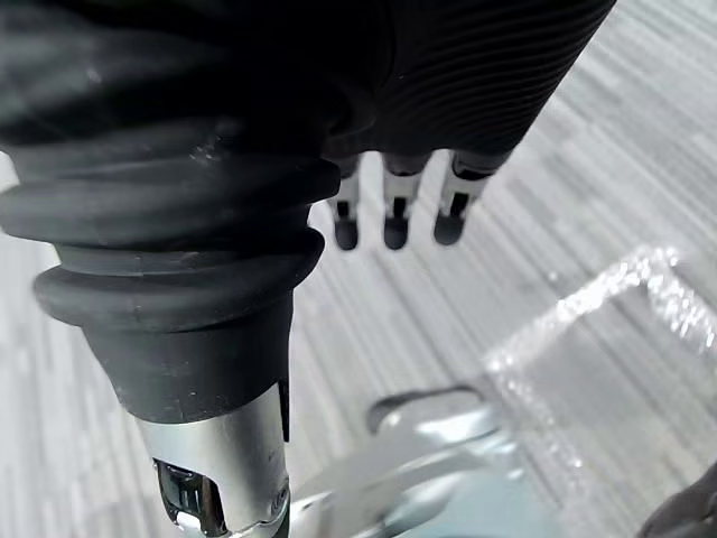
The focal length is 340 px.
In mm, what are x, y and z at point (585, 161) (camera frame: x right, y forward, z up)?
(411, 590, 209)

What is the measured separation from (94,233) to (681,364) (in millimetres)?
669

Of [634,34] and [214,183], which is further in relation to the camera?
[634,34]

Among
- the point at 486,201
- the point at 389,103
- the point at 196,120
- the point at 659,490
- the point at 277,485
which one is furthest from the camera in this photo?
the point at 486,201

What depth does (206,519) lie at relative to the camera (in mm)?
117

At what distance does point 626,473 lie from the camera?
1.536 feet

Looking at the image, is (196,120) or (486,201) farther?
(486,201)

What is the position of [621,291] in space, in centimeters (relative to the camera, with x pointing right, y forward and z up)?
(41.3, 51.5, -1.6)

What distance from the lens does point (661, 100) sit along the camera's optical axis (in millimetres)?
575

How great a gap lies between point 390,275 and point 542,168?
0.335 m

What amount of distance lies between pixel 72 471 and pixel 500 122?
1.138m

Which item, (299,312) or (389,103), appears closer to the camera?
(389,103)

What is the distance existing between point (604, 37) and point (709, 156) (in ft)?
1.013

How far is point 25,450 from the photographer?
35.10 inches

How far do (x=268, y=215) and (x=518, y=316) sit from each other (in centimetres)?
58.1

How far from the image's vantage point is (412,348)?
23.60 inches

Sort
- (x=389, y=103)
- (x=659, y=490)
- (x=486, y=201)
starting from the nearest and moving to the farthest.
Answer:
(x=389, y=103) → (x=659, y=490) → (x=486, y=201)

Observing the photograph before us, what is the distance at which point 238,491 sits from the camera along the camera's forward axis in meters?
0.113

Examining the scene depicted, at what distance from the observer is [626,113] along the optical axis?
58.8cm

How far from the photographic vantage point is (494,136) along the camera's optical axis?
0.082 m

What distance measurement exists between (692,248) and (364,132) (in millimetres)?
661

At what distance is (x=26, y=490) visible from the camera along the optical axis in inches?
34.00

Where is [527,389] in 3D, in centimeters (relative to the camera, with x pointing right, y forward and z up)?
(27.7, 52.8, -16.8)
